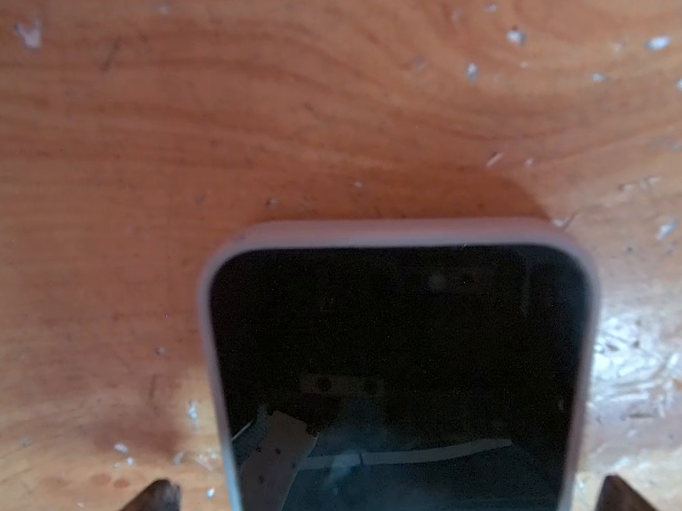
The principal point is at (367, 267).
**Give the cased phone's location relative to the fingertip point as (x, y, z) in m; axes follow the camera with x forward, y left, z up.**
(-0.001, -0.005, 0.018)

